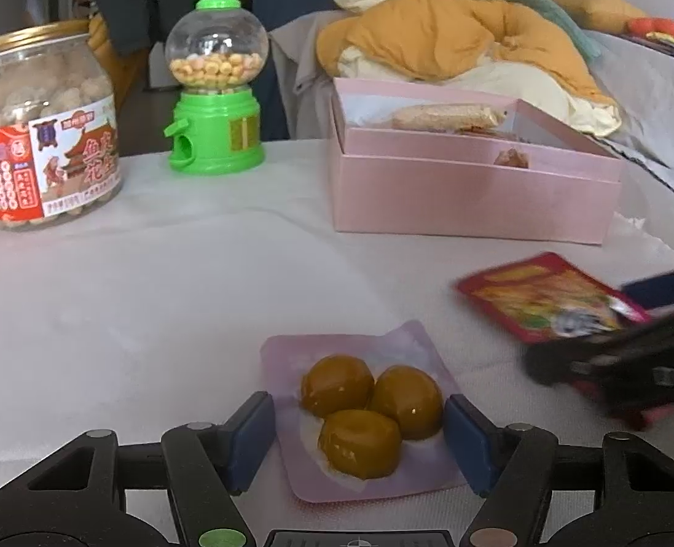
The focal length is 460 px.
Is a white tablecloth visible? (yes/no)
yes
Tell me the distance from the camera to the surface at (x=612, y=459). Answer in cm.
7.4
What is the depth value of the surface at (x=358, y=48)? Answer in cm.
99.1
